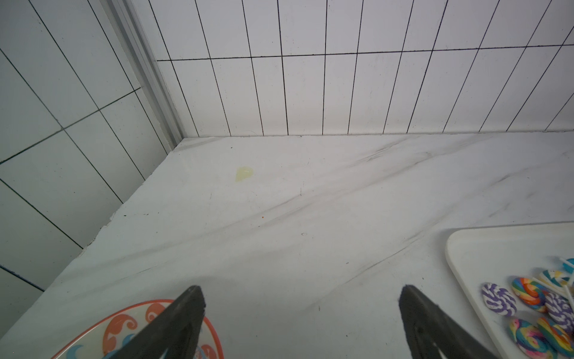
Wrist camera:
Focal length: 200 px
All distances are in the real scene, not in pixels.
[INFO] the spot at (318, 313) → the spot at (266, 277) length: 5.7 cm
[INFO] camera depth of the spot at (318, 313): 17.6 cm
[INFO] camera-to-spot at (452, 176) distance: 30.1 cm
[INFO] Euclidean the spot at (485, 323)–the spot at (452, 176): 19.6 cm
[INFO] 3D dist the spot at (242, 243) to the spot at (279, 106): 27.7 cm
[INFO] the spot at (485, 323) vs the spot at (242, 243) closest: the spot at (485, 323)
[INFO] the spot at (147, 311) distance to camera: 13.6 cm
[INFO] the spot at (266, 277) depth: 20.0 cm
